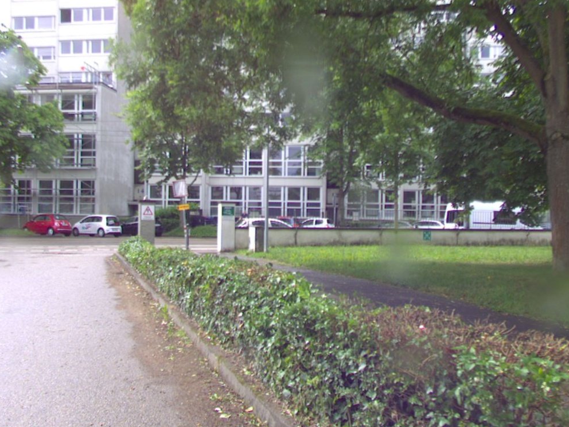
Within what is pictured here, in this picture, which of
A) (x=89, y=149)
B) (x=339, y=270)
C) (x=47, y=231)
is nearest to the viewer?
(x=339, y=270)

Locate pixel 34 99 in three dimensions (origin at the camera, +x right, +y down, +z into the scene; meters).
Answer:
(-20.83, -9.26, 46.35)

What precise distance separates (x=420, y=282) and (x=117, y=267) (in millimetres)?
8491

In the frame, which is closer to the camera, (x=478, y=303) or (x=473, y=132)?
(x=478, y=303)

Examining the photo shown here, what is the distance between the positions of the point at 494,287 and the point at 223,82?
5.63 m

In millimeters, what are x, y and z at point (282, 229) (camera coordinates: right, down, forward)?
(-103, 606, 22413)

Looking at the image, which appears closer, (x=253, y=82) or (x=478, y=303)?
(x=478, y=303)

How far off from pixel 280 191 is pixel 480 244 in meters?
33.4

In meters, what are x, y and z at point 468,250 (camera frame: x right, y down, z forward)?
(7.03, 1.38, 22.40)

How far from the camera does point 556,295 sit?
8.85 metres

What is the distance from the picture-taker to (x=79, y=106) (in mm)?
46012

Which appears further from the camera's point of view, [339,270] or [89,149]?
[89,149]

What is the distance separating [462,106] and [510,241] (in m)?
17.0

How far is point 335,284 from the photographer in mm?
10236

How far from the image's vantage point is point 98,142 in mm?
45811

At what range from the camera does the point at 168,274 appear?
8844 millimetres

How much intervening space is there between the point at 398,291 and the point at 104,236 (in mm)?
31135

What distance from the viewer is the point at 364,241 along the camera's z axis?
77.7 feet

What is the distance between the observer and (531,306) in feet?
25.5

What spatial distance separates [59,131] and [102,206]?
33.9 ft

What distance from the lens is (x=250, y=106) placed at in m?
15.8

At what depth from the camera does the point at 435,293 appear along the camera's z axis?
362 inches

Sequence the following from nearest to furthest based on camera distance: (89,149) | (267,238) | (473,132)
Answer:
(473,132) < (267,238) < (89,149)
